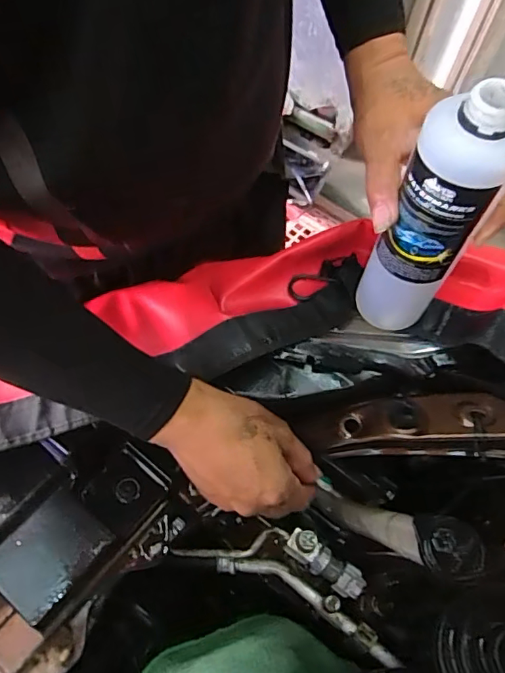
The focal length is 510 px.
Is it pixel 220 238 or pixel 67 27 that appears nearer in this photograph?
pixel 67 27

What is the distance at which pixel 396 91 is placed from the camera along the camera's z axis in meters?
0.366

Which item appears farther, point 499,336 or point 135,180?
point 499,336

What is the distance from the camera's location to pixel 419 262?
363 mm

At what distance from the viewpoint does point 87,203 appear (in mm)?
329

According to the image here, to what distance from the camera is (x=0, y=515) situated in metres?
0.404

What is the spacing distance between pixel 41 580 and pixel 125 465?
0.117m

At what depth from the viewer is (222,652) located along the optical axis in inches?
17.40

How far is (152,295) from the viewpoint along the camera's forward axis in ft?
1.519

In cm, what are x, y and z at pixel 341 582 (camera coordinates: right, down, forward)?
(8.6, 23.7, 47.6)

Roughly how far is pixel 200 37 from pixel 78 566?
1.307 ft

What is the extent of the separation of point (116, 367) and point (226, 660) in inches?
10.87

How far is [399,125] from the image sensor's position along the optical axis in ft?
1.179

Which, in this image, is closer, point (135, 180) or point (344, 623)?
point (135, 180)

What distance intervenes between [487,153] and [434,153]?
0.028 meters

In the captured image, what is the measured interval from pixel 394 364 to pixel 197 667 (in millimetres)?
318

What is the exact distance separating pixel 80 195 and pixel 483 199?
0.803 ft

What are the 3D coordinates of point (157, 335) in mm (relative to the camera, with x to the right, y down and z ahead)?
(-85, 0, 445)

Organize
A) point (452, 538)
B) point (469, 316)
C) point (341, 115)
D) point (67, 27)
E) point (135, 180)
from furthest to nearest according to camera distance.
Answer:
point (341, 115) → point (469, 316) → point (452, 538) → point (135, 180) → point (67, 27)

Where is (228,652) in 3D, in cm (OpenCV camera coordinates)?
(-2.1, 28.5, 43.8)

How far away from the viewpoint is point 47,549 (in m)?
0.411

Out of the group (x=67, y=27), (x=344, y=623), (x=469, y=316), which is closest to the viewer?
(x=67, y=27)

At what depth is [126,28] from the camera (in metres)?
0.248
